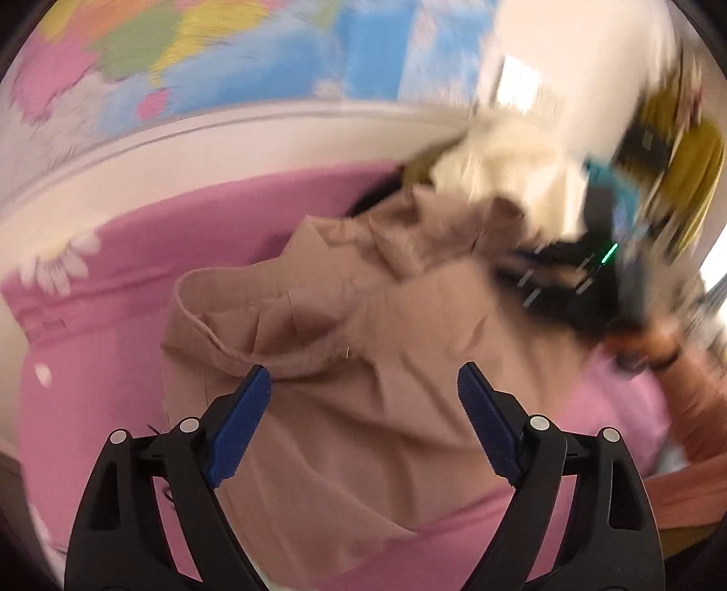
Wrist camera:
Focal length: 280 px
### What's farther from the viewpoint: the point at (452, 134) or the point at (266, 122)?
point at (452, 134)

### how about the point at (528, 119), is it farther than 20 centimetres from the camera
yes

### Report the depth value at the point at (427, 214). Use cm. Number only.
26.9

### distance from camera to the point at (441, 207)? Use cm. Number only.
26.8

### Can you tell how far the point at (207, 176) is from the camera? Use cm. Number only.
24.6

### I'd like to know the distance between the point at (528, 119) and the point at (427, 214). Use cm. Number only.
31.8

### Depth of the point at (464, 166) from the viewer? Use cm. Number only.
27.1

